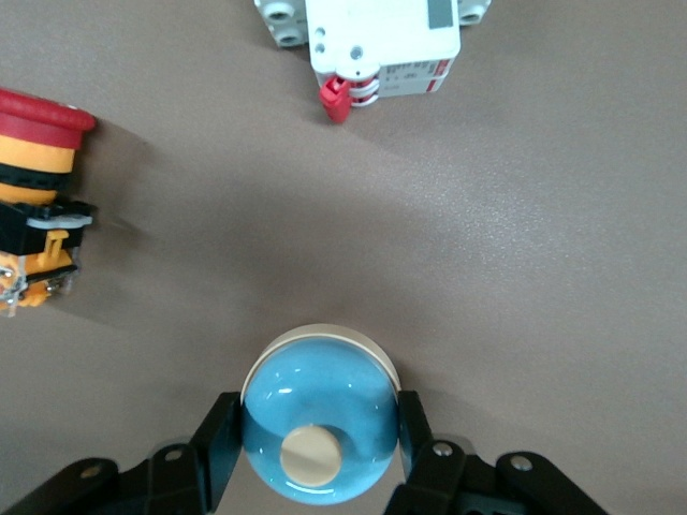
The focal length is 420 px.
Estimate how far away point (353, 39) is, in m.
0.123
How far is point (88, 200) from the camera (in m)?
0.167
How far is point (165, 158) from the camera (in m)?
0.164
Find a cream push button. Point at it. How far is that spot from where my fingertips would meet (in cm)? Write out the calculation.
Where the fingertips would meet: pixel (318, 410), depth ≈ 16.4 cm
Cream push button: pixel (320, 429), depth ≈ 13.0 cm
Ahead = object depth − fingertip depth = 13.0 − 16.4 = -3.4 cm
Right of the fingertips ≈ 0.3 cm
Down from the fingertips ≈ -0.6 cm
Straight-line distance = √(ahead² + right² + down²) = √((-3.4)² + 0.3² + (-0.6)²) = 3.5 cm
